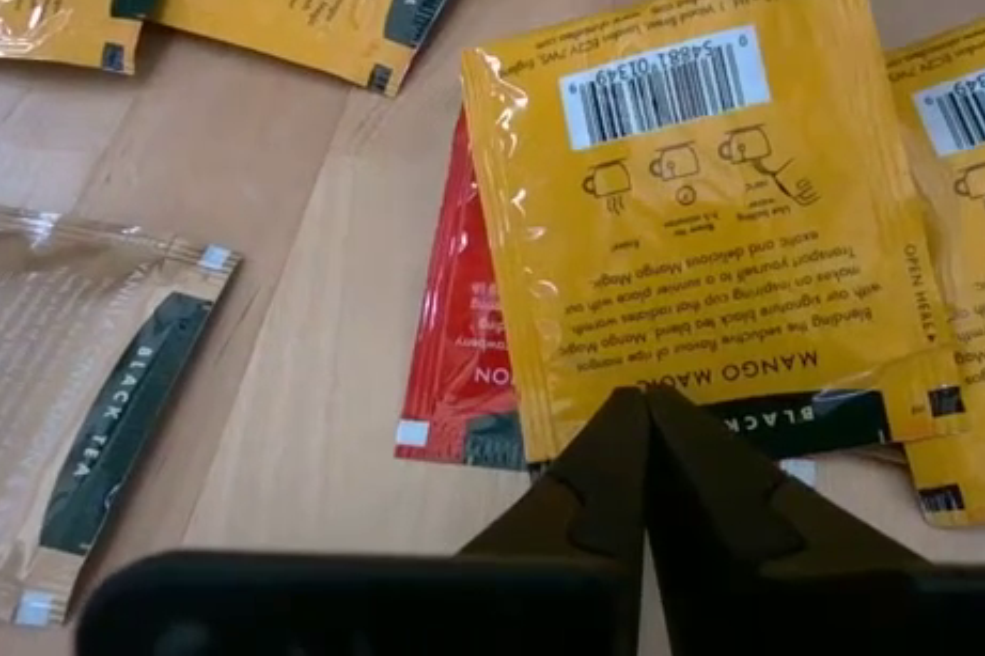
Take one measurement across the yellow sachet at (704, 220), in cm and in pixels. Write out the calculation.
Actual size ≈ 6.4 cm
Edges: (495, 258), (911, 183)
Size in pixels = √((911 − 495)² + (258 − 183)²) = 423 px
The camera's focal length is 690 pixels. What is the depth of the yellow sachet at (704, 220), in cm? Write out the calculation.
Distance from the camera = focal length × actual size / size in pixels = 690 × 6.4 / 423 = 10.4 cm
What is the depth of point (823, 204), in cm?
10.3
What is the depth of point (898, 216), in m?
0.101
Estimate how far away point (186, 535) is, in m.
0.104
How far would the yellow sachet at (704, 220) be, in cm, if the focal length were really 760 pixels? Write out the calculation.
Distance from the camera = focal length × actual size / size in pixels = 760 × 6.4 / 423 = 11.5 cm
